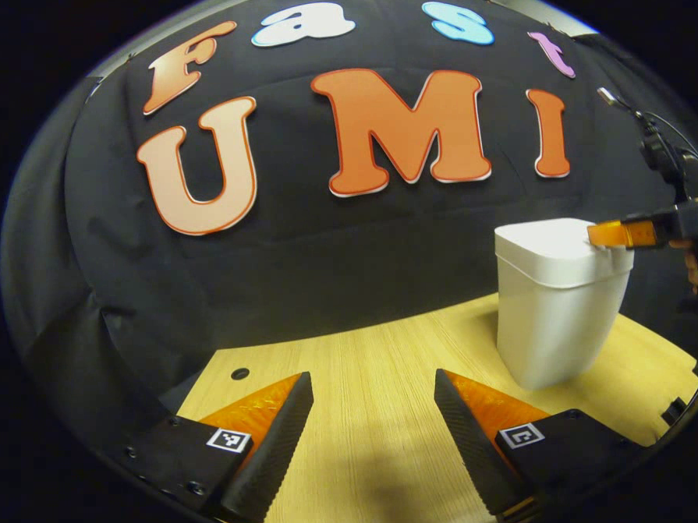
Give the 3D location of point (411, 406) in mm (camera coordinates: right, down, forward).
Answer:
(66, 182, 227)

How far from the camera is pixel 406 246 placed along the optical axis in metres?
0.304

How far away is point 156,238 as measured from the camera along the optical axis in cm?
25.9

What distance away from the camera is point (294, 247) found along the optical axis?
0.289m

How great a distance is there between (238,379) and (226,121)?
0.385 metres

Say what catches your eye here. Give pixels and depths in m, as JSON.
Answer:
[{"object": "garbage bin", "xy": [561, 302], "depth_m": 0.136}]

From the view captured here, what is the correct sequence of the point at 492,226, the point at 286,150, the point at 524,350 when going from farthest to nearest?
1. the point at 492,226
2. the point at 286,150
3. the point at 524,350

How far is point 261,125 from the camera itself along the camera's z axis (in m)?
0.219

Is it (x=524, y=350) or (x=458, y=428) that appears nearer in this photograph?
(x=458, y=428)

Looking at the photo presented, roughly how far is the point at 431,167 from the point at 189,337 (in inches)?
17.14

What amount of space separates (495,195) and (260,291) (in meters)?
0.338

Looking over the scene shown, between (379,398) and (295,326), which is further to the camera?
(295,326)

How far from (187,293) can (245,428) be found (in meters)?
0.289

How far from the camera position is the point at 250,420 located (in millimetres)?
81

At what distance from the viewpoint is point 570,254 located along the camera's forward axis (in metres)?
0.122

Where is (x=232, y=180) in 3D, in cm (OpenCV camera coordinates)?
(-13.0, -10.1, 24.1)

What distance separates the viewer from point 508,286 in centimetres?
20.8

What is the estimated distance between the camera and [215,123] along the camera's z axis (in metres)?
0.210
